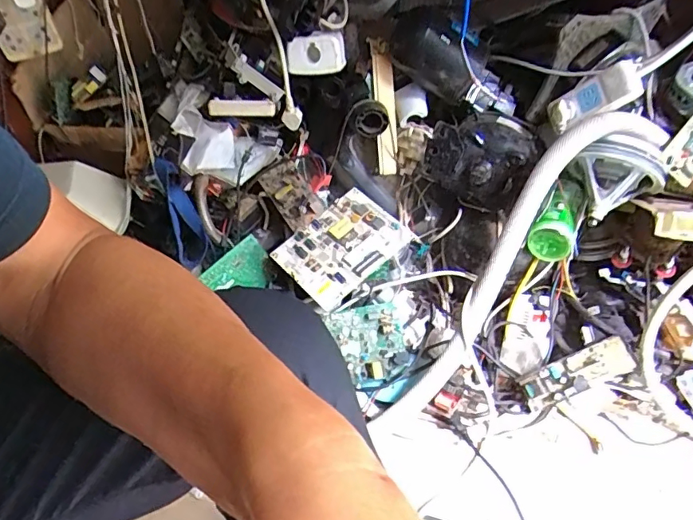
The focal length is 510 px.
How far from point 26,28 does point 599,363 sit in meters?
1.021

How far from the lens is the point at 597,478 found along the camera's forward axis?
2.556 feet

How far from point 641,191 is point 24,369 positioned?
840mm

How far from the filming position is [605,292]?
0.898 m

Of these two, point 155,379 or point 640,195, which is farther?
point 640,195

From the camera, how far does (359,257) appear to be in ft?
2.743

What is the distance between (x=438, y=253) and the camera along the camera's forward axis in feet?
3.205

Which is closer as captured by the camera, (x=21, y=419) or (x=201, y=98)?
(x=21, y=419)

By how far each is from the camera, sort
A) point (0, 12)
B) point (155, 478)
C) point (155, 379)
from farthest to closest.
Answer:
point (0, 12) > point (155, 478) > point (155, 379)

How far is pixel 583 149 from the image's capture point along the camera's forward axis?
2.583 ft

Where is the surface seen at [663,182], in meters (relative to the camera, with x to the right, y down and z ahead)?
(0.479, -0.118, 0.776)

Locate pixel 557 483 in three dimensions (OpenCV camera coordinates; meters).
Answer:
(0.320, 0.339, 0.778)

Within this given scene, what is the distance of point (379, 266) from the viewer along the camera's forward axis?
2.703 feet

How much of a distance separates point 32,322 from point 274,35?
24.57 inches

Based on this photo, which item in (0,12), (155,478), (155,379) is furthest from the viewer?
(0,12)

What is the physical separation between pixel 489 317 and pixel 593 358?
0.590 ft

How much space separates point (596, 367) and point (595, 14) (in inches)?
21.69

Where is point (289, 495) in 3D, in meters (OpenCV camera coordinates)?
(-0.016, 0.066, 0.145)

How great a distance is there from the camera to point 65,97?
2.874 feet

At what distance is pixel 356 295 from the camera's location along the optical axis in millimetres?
870

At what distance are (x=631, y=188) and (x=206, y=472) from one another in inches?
31.20

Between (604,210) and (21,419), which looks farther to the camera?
(604,210)

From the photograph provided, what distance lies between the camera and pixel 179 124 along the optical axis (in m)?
0.814
